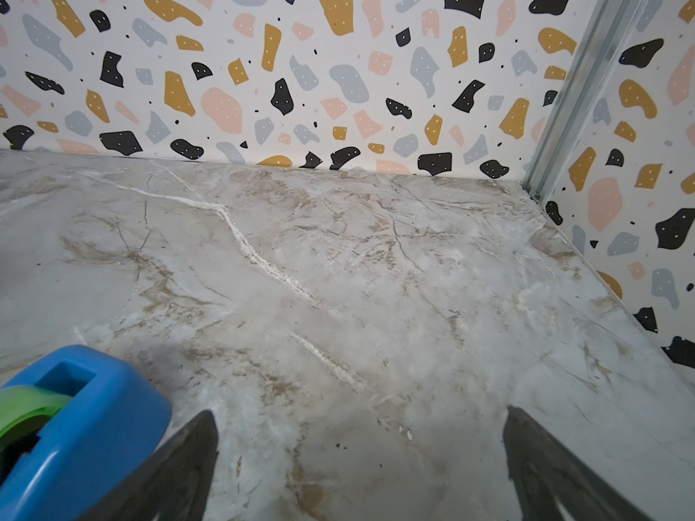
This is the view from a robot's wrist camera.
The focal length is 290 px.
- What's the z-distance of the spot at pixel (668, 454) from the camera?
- Its depth is about 17.3 cm.
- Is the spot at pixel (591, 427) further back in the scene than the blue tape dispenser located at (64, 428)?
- yes
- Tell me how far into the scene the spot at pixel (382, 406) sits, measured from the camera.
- 18.9 cm.
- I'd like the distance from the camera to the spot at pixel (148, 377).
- About 20.1 cm.
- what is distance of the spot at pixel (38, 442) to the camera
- 12.3 cm from the camera.
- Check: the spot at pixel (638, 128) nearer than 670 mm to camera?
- yes
